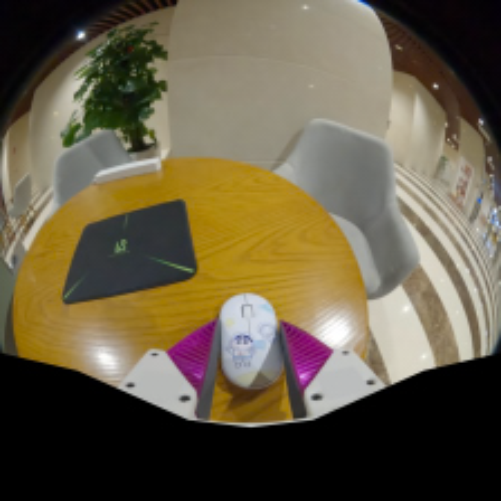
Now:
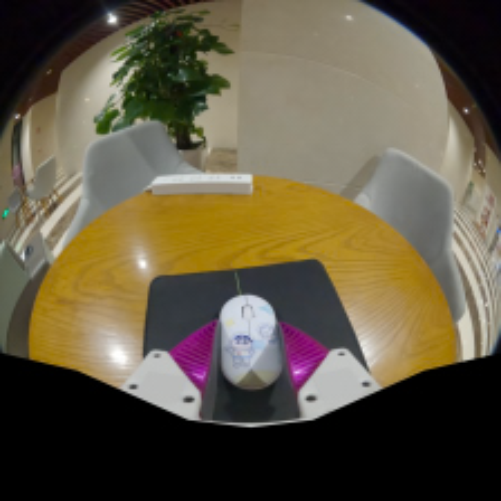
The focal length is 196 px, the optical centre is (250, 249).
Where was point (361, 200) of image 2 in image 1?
[282, 170]
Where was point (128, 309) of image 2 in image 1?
[69, 247]
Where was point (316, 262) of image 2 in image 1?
[180, 202]
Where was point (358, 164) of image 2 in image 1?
[286, 139]
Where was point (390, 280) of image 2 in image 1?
[248, 208]
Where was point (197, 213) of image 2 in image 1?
[119, 189]
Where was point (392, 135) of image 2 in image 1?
[320, 107]
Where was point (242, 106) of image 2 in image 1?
[171, 106]
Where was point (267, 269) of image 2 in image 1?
[145, 210]
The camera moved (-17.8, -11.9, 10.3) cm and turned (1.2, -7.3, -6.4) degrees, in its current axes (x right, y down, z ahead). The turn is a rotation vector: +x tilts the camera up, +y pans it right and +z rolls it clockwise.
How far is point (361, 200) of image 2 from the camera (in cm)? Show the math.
In image 1: (282, 170)
Lens distortion: too large to triangulate
Depth by eye ≈ 74.1 cm
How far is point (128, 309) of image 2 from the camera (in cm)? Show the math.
In image 1: (69, 247)
Lens distortion: too large to triangulate
Depth by eye ≈ 21.4 cm
